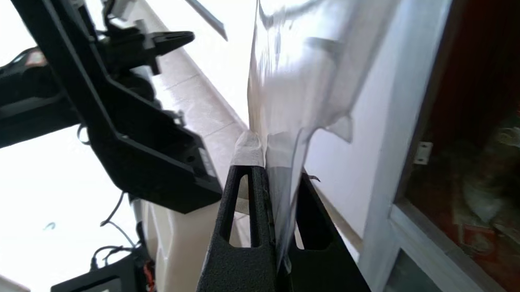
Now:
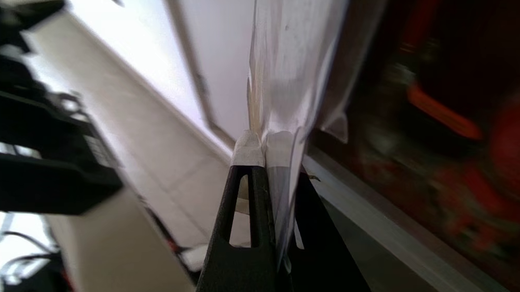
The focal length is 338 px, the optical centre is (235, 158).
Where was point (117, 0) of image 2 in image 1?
[224, 36]
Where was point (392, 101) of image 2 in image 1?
[501, 164]
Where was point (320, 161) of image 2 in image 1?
[408, 212]
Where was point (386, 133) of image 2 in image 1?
[488, 197]
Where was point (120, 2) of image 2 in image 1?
[225, 37]
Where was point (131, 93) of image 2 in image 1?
[221, 121]
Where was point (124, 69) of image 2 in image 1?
[219, 99]
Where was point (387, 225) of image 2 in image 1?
out of view
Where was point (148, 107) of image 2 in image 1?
[234, 136]
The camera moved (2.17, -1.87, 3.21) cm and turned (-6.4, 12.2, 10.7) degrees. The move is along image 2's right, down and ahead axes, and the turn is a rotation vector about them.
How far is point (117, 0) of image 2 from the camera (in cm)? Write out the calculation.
Same point in image 1: (224, 36)
Lens distortion: small
With the camera's turn undone = (224, 36) rotated by (6.4, -12.2, -10.7) degrees = (120, -3)
Disparity in x = 120 - 117 = 3 px, too small to triangulate
Depth ~ 139.7 cm
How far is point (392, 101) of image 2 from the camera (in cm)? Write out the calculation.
Same point in image 1: (501, 164)
Lens distortion: small
With the camera's turn undone = (501, 164) rotated by (6.4, -12.2, -10.7) degrees = (396, 90)
Disparity in y = 90 - 101 = -11 px
Pixels from centre = 90 - 158 = -68 px
Depth = (focal length * move down - pixels from centre * move ahead) / disparity = (338 * (-1.87) - (-68) * 3.21) / (-11) = (-632.06 - (-218.28)) / (-11) = -413.78 / (-11) = 37.6 cm
